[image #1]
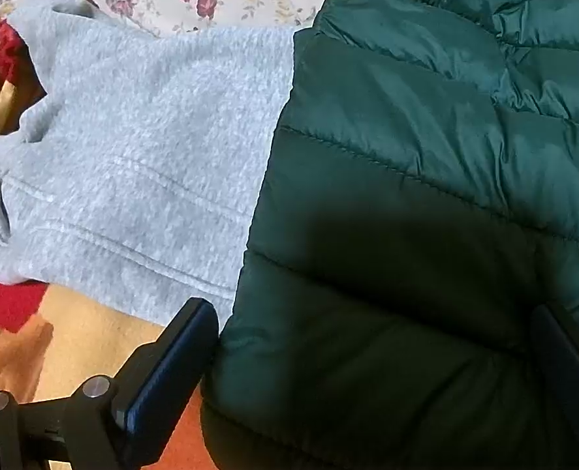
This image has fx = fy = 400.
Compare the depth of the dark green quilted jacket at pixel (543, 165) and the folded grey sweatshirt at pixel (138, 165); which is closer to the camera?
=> the dark green quilted jacket
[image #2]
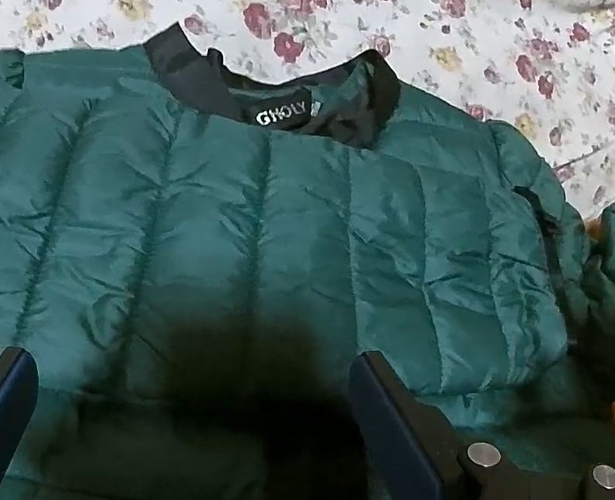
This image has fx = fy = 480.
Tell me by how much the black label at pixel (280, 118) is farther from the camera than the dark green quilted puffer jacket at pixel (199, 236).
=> 7.6 cm
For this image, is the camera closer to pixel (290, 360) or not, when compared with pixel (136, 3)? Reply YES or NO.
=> YES
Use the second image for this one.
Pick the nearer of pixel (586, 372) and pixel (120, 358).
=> pixel (120, 358)
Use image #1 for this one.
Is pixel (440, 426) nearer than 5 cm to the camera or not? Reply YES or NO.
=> NO
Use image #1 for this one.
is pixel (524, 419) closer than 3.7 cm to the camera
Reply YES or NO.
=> NO
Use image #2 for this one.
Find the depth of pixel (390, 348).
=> 21.4 cm
